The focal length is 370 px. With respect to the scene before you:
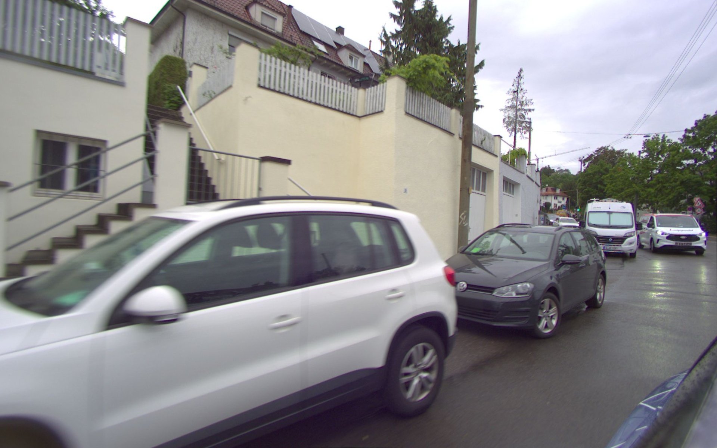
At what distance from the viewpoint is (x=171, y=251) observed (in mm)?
1906

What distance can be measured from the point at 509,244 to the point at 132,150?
6.95m

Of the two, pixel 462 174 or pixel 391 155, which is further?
pixel 462 174

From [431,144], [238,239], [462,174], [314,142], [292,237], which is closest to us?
[238,239]

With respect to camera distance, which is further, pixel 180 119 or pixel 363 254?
pixel 180 119

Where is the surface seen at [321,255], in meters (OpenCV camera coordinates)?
(-0.29, 0.31, 3.34)

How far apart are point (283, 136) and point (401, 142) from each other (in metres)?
2.81

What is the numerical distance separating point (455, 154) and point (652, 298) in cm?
581

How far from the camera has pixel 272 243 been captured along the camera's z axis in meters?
2.25

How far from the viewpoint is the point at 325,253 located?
338cm

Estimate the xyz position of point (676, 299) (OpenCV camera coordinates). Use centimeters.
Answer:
(639, 152, 734)

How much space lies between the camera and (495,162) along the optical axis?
13594 millimetres

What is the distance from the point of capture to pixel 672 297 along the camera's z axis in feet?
24.6

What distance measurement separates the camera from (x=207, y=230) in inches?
82.0

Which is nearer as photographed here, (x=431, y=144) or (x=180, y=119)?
(x=180, y=119)

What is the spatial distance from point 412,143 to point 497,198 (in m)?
5.97

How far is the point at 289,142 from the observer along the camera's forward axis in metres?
8.33

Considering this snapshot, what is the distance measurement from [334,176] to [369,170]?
945 millimetres

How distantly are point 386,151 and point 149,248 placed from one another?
761 cm

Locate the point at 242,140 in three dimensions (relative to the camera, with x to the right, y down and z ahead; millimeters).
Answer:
(-2284, -1569, 7595)

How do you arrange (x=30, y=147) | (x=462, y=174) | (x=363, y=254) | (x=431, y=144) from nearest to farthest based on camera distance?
(x=363, y=254)
(x=30, y=147)
(x=431, y=144)
(x=462, y=174)

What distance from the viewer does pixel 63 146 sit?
575 centimetres

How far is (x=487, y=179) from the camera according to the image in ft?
45.2
